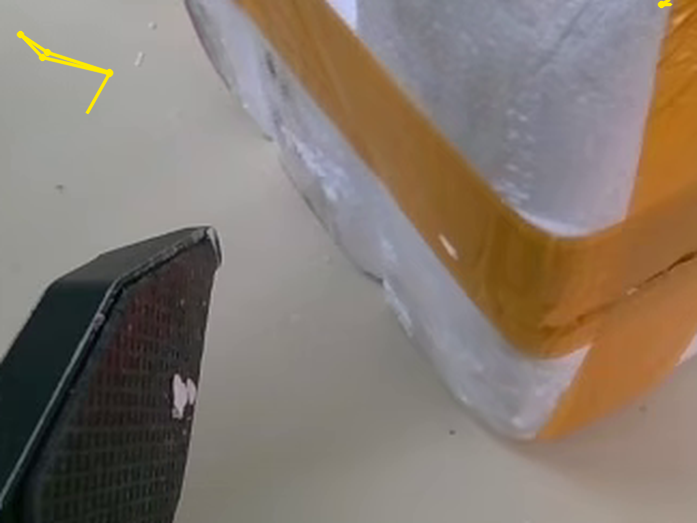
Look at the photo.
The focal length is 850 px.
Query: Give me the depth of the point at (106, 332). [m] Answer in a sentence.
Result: The range from the camera to the point at (106, 332) is 0.074 metres.
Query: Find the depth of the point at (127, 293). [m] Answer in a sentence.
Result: From the lens, the point at (127, 293) is about 0.079 metres away.
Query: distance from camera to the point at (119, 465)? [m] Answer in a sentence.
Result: The camera sees the point at (119, 465) at a depth of 0.075 metres.
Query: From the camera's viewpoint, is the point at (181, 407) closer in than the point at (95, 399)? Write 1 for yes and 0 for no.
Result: 0
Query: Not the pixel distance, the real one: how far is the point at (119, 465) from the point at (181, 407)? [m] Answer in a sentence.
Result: The vector from the point at (119, 465) to the point at (181, 407) has a length of 0.017 metres.
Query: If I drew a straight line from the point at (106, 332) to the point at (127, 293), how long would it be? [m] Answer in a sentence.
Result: The distance of the point at (106, 332) from the point at (127, 293) is about 0.006 metres.
